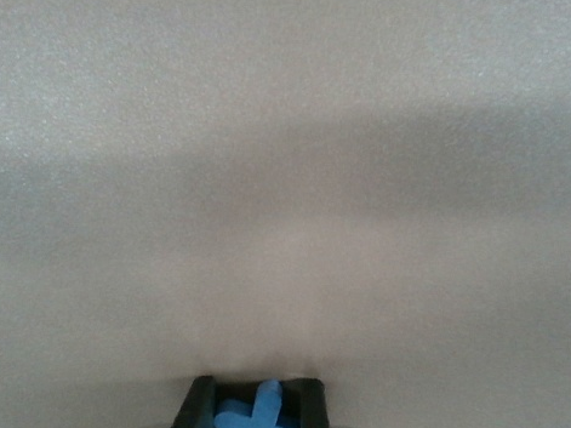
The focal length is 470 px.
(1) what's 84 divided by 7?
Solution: 84 divided by 7 is 12.
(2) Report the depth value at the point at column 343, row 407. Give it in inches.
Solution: Somewhere near 6.0 inches.
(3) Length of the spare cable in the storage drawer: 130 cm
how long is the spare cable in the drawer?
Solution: 130 cm
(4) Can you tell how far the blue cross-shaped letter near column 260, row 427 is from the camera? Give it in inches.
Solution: Estimated at 5.7 inches.
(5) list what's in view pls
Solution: A blue piece with rounded arms, two black gripper fingers and a plain greyish surface.
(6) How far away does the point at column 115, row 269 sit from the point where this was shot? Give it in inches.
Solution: 5.7 inches from the camera.
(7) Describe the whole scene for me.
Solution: Most of the view is a plain grey-beige surface with soft bands of light and shadow across it. At the bottom edge, two dark gripper fingers are on either side of a blue piece with rounded arms, which is partly cut off by the frame.
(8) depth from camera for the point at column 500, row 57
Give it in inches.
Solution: Estimated at 5.2 inches.
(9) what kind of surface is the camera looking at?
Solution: It's a plain, greyish-beige surface with a slightly speckled sheen.
